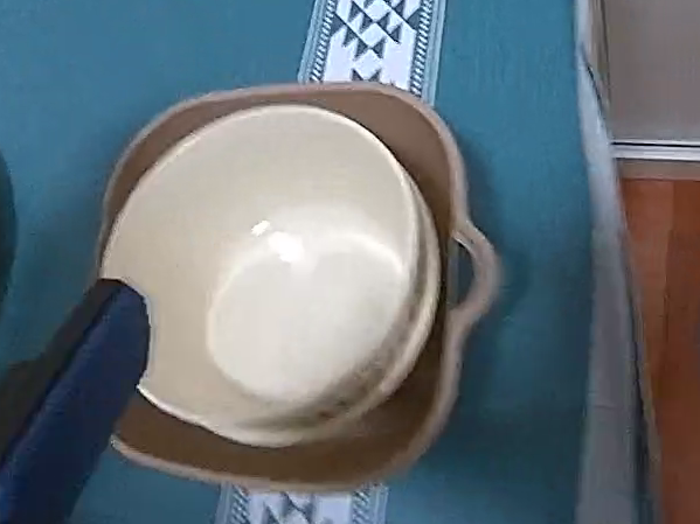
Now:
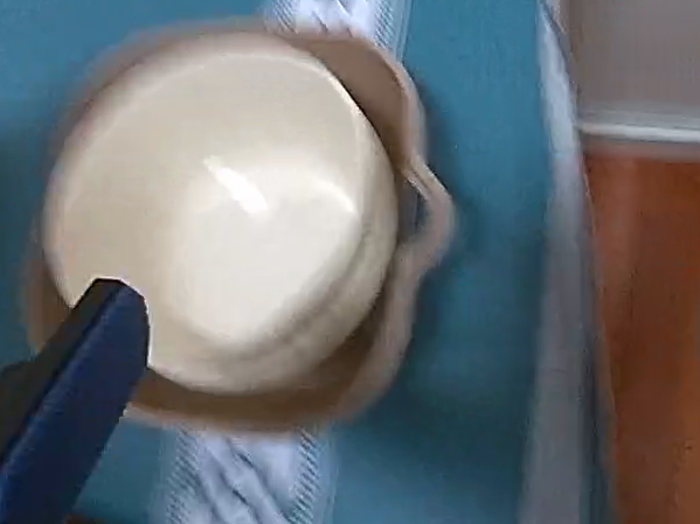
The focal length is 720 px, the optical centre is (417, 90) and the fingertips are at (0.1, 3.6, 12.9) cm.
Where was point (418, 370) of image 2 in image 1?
[467, 418]
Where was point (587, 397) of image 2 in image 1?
[635, 430]
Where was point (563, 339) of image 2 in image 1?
[611, 376]
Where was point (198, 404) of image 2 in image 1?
[252, 460]
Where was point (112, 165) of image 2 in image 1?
[154, 228]
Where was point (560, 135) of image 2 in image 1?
[601, 177]
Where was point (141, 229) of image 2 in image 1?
[186, 290]
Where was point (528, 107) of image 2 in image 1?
[569, 153]
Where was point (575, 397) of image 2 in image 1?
[624, 431]
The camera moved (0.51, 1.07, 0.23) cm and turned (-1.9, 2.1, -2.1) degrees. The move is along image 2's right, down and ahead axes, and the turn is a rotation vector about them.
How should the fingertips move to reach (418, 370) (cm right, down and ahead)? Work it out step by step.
Same point in image 1: (467, 418)
Lens distortion: too large to triangulate
Depth ≈ 25.3 cm
Right of the camera ≈ 0.1 cm
Down from the camera ≈ 10.4 cm
Offset = (right, down, depth) - fingertips = (0.1, 10.4, 25.3) - (0.1, 3.6, 12.9) = (0.0, 6.8, 12.4) cm
Between the fingers? no
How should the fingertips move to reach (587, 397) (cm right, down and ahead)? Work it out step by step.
Same point in image 1: (635, 430)
Lens distortion: too large to triangulate
Depth ≈ 20.9 cm
Right of the camera ≈ 5.4 cm
Down from the camera ≈ 9.8 cm
Offset = (right, down, depth) - fingertips = (5.4, 9.8, 20.9) - (0.1, 3.6, 12.9) = (5.3, 6.2, 8.0) cm
Between the fingers? no
